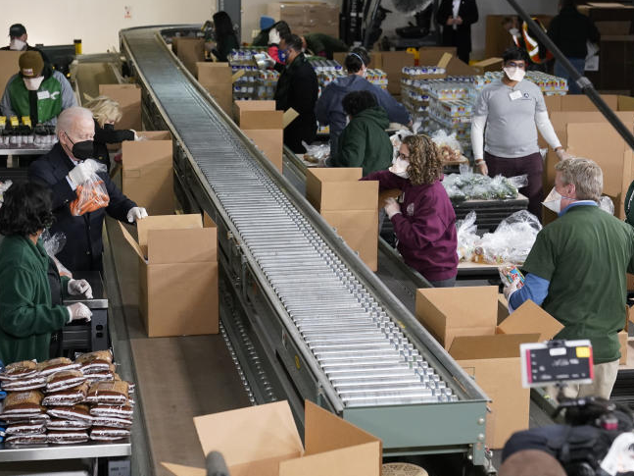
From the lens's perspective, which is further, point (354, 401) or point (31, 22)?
point (31, 22)

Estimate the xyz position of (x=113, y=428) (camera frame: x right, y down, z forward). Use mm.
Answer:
(-625, 584, 3275)

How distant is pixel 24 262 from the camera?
3.81 metres

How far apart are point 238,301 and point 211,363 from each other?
0.27 meters

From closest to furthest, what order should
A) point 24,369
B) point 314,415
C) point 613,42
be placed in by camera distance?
point 314,415
point 24,369
point 613,42

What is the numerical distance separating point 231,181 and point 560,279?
1.63m

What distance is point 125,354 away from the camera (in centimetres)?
407

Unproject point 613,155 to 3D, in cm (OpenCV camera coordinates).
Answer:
(208, -58, 766)

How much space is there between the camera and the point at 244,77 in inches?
361

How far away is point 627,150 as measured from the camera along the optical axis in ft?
23.8

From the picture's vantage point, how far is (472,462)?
2.82 metres

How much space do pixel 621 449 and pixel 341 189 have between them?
9.79ft

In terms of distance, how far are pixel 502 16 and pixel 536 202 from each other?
10.8 m

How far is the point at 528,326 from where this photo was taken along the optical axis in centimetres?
358

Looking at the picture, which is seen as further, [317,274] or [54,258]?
[54,258]

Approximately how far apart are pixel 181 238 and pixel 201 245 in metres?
0.09

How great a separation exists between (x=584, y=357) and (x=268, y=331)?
1.44m

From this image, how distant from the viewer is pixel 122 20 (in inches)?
650

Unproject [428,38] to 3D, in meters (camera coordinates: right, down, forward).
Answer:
(1.71, -3.05, 16.50)

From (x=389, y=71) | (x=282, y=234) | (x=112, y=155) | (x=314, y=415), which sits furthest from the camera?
(x=389, y=71)

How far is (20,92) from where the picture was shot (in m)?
7.64

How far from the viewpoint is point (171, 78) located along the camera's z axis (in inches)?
323

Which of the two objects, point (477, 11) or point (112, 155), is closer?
point (112, 155)
